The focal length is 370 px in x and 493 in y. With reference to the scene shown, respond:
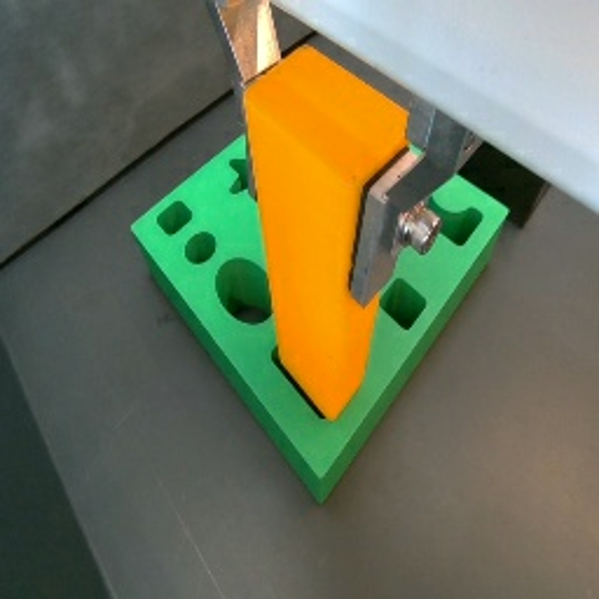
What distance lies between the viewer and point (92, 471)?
0.274 meters

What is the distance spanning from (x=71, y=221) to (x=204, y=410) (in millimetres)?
242

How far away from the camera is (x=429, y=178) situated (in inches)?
4.03

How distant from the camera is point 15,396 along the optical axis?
0.294 meters

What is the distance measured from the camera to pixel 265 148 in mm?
129

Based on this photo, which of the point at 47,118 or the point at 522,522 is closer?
the point at 522,522

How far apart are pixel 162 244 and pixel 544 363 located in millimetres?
318

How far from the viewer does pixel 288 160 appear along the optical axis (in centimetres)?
12.2

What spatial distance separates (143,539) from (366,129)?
24.7 centimetres

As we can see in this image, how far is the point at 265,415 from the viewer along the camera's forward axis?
248mm

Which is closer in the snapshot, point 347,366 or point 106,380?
point 347,366

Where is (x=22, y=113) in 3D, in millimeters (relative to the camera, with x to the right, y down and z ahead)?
(-279, -146, 374)

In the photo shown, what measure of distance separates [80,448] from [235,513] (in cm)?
13.0

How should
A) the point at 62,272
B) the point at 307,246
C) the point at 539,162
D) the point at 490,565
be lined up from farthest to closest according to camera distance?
the point at 62,272 → the point at 490,565 → the point at 307,246 → the point at 539,162

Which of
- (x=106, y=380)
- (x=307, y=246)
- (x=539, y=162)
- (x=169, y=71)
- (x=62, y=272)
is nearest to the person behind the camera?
(x=539, y=162)

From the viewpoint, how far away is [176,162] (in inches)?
16.99

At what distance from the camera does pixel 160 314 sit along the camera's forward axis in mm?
335

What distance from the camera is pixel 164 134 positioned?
44.5 cm

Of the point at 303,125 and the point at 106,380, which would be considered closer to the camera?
the point at 303,125

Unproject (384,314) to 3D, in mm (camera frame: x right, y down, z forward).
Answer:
(66, 7, 261)

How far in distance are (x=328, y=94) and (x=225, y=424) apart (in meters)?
0.214

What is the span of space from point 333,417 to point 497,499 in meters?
0.127

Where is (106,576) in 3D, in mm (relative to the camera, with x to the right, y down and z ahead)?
(-124, 137, 241)
